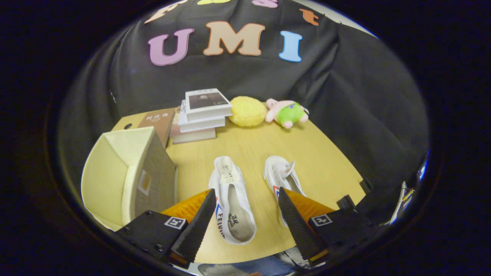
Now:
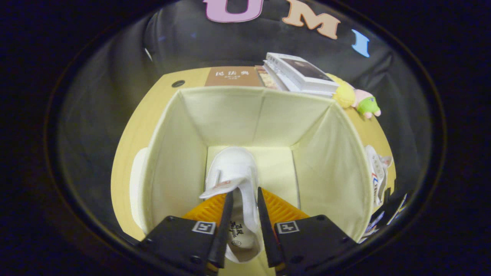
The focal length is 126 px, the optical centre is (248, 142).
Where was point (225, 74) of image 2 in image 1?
[152, 118]
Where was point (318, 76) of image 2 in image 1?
[209, 104]
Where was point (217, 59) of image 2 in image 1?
[162, 102]
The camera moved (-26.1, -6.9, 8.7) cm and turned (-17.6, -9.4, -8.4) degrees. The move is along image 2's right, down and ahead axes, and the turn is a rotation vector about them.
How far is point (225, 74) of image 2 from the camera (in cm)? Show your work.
In image 1: (152, 118)
Lens distortion: too large to triangulate
Depth ≈ 35.6 cm
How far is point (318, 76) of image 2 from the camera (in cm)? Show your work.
In image 1: (209, 104)
Lens distortion: too large to triangulate
Depth ≈ 29.2 cm
